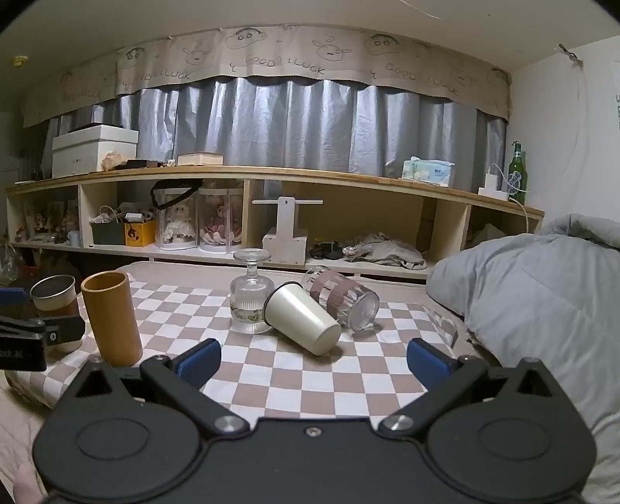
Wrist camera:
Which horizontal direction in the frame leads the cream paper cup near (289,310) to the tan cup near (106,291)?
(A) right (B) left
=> B
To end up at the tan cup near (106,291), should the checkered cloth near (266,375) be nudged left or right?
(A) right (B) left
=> B
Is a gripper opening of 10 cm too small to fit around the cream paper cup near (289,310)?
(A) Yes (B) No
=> B
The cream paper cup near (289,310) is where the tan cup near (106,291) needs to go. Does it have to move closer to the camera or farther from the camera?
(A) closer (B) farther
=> B
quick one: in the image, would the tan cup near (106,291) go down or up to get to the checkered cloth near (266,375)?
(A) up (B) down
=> B
